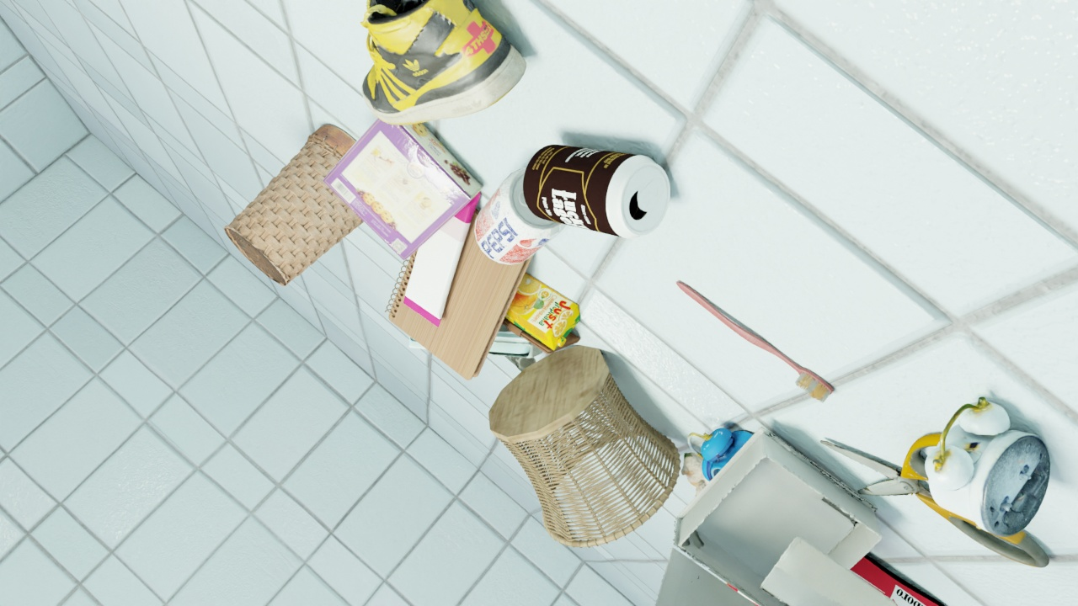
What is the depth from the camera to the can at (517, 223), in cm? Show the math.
Edge pixels: (520, 169), (506, 265)
Real size across the line of sight ≈ 10.4 cm
Size in pixels = √((520 − 506)² + (265 − 169)²) = 97 px
Focal length ≈ 770 px
Distance from the camera = focal length × real size ÷ size in pixels = 770 × 10.4 ÷ 97 = 82.6 cm
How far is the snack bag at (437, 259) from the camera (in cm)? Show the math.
Edge pixels: (477, 193), (436, 325)
Real size across the line of sight ≈ 18.1 cm
Size in pixels = √((477 − 436)² + (325 − 193)²) = 138 px
Distance from the camera = focal length × real size ÷ size in pixels = 770 × 18.1 ÷ 138 = 101.0 cm
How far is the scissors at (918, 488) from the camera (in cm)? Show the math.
Edge pixels: (822, 443), (1036, 540)
Real size across the line of sight ≈ 22.8 cm
Size in pixels = √((1036 − 822)² + (540 − 443)²) = 235 px
Distance from the camera = focal length × real size ÷ size in pixels = 770 × 22.8 ÷ 235 = 74.7 cm
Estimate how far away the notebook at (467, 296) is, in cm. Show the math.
Edge pixels: (471, 233), (420, 345)
Real size across the line of sight ≈ 16.5 cm
Size in pixels = √((471 − 420)² + (345 − 233)²) = 123 px
Distance from the camera = focal length × real size ÷ size in pixels = 770 × 16.5 ÷ 123 = 103.3 cm
